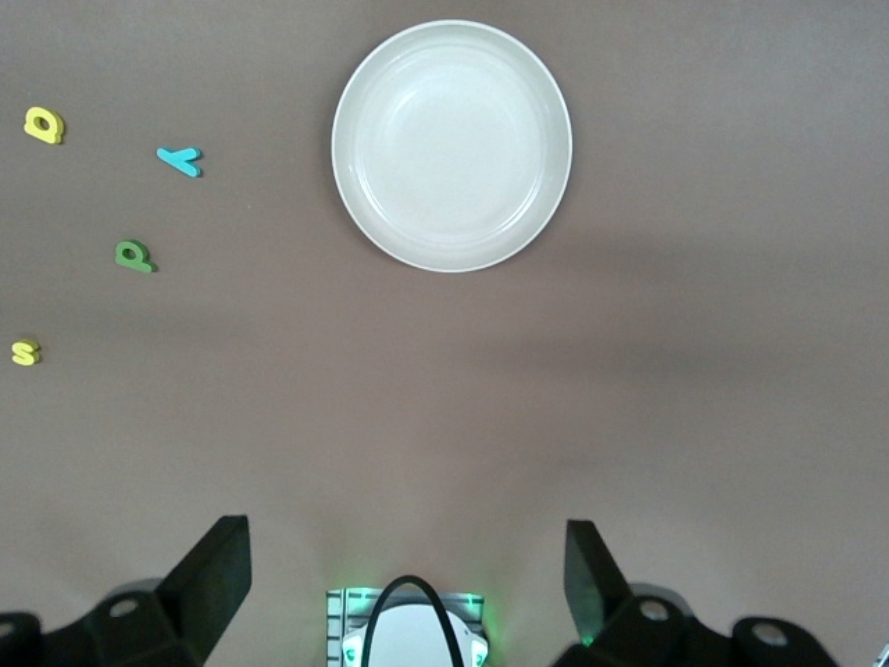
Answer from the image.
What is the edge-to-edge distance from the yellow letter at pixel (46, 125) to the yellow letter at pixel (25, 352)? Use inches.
Approximately 7.7 inches

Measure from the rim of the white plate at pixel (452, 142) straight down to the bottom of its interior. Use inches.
Approximately 0.8 inches

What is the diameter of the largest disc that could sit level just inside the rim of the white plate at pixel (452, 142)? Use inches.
Approximately 7.4 inches

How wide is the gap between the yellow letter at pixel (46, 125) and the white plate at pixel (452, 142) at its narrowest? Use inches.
Approximately 8.8 inches

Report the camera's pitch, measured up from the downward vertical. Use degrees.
Approximately 23°

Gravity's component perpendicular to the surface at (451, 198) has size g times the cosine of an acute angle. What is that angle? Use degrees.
Approximately 1°

